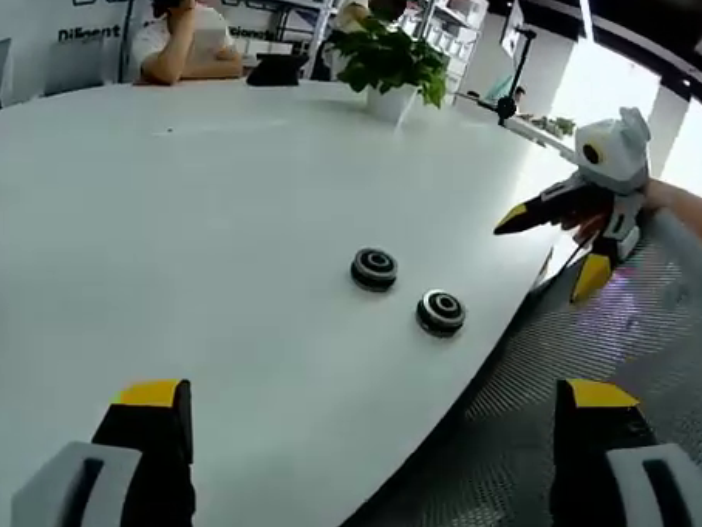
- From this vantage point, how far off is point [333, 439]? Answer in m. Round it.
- ~0.18 m
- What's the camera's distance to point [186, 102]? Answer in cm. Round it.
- ~66 cm
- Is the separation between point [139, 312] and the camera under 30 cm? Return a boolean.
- true
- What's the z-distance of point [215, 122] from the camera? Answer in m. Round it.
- ~0.57 m
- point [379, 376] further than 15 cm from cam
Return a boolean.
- true
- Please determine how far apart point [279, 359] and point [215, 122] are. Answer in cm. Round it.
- ~54 cm
